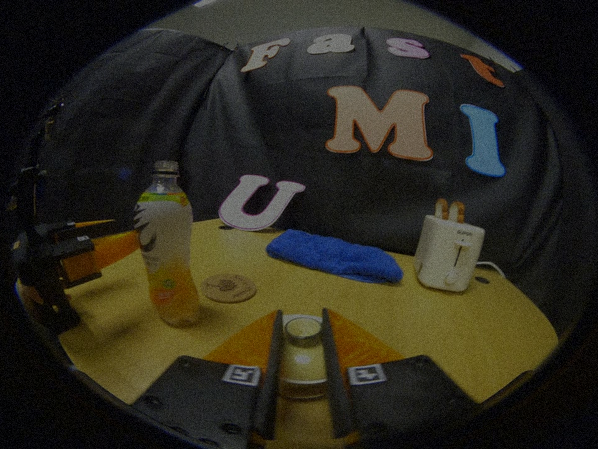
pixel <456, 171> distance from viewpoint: 0.477 m
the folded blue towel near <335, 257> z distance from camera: 0.458 m
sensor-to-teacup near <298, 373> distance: 0.081 m
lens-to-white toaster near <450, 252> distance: 0.311 m
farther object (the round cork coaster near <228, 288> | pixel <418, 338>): the round cork coaster near <228, 288>
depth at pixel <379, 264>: 0.406 m
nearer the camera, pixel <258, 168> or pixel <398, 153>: pixel <398, 153>
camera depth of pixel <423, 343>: 0.180 m
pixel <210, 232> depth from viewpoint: 0.710 m
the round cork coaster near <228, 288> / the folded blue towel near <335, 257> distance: 0.256 m
